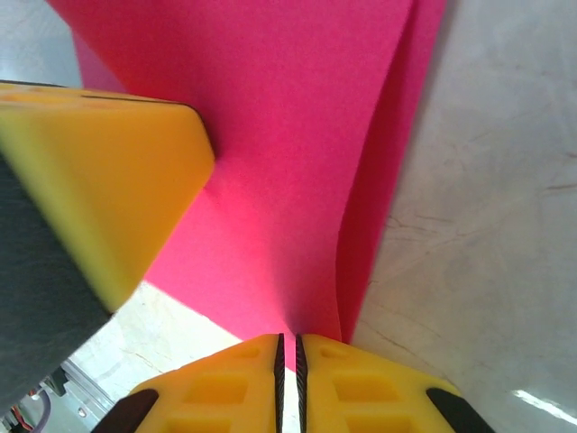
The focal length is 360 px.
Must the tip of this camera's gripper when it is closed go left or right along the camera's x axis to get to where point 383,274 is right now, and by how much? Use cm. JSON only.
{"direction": "right", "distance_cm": 1.9}

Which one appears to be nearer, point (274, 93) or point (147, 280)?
point (274, 93)

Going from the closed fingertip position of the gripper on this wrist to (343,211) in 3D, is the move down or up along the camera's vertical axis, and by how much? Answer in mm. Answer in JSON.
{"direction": "up", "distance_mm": 36}

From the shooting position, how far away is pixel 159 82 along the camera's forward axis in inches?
3.26

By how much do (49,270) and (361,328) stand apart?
0.209ft

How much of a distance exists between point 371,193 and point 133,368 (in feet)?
0.613

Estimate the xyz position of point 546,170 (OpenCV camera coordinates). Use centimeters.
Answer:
(3.7, -0.7, 4.9)

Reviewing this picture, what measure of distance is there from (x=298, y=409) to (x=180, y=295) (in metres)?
0.054

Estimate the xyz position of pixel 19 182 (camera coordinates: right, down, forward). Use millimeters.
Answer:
(-36, -5, 48)

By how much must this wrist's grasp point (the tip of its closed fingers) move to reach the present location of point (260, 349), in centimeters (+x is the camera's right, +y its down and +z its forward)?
(-0.7, -0.6, -1.4)

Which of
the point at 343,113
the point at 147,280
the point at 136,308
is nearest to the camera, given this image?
the point at 343,113

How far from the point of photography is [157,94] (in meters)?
0.085

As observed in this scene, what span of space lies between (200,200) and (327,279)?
0.038 meters

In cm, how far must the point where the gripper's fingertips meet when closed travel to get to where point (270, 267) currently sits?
2.4

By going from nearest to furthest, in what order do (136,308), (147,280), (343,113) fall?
(343,113), (147,280), (136,308)

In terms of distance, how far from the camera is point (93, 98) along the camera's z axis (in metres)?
0.067

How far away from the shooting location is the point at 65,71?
10.6 centimetres

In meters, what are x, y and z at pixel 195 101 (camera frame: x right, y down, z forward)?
(-0.020, -0.026, 0.078)

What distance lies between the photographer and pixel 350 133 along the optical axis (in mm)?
61

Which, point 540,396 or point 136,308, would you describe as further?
point 136,308

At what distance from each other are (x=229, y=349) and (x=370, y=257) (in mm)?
37

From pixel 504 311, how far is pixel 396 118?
39mm

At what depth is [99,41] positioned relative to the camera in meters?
0.089

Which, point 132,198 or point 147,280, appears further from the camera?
point 147,280

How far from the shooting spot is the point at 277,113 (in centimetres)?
6.8

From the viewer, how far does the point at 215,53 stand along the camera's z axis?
2.75 inches

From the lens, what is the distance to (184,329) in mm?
137
